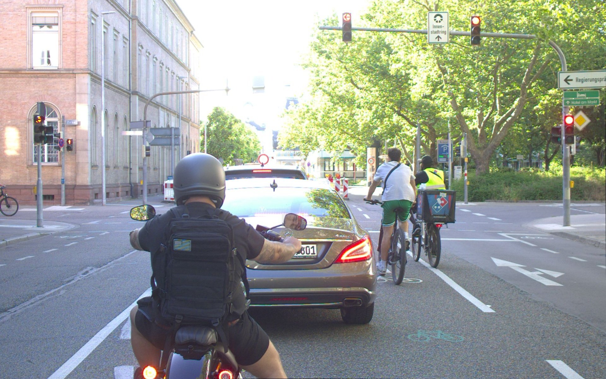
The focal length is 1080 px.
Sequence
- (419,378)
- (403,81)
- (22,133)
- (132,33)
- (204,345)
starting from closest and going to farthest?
1. (204,345)
2. (419,378)
3. (22,133)
4. (132,33)
5. (403,81)

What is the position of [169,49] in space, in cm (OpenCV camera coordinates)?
(-867, -890, 7108)

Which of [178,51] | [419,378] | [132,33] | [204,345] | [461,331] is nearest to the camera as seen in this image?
[204,345]

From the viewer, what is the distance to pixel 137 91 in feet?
195

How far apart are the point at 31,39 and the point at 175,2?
26929mm

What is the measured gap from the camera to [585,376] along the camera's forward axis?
324 inches

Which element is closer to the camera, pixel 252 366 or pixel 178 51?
pixel 252 366

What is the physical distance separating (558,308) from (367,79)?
64567 millimetres

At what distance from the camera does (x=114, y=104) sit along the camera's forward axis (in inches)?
1921

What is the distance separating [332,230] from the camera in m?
9.77

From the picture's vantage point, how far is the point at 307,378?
26.3 feet

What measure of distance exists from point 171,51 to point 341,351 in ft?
212

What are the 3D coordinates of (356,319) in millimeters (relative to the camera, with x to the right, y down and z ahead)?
(518, 1246, 10166)

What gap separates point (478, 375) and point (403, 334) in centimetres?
201

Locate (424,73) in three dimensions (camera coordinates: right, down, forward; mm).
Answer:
(6596, -5957, 58017)

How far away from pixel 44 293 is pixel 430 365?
7035 mm

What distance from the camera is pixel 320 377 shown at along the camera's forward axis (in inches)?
319

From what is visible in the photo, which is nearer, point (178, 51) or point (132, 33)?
point (132, 33)

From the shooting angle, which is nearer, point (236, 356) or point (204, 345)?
point (204, 345)

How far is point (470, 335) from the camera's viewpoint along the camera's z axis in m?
10.1

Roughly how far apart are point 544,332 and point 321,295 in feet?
8.00

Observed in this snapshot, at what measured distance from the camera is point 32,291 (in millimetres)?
14061

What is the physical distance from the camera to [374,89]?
71902 millimetres
